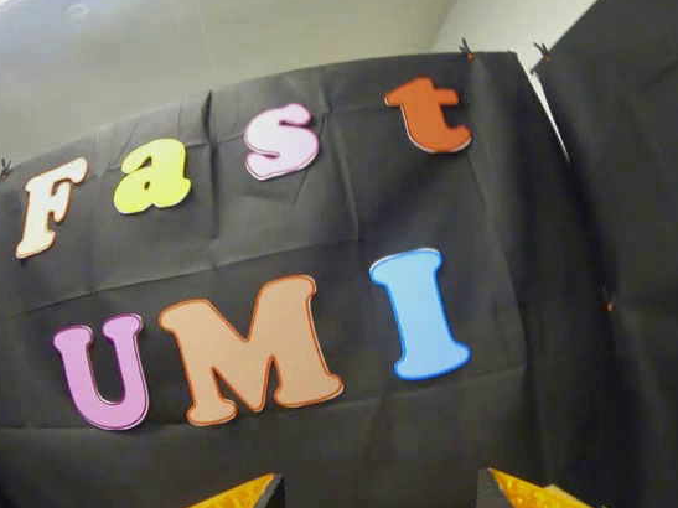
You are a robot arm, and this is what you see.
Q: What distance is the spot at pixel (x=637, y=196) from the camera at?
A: Close to 83.1 centimetres.
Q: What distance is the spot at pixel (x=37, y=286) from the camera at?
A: Close to 89.8 centimetres.
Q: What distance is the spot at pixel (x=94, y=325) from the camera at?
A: Close to 85.7 centimetres.
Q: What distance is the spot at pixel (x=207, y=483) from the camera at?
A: Close to 72.4 centimetres.
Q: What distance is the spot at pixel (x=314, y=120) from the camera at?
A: Close to 104.2 centimetres.
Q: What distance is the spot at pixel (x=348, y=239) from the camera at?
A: Close to 92.5 centimetres.
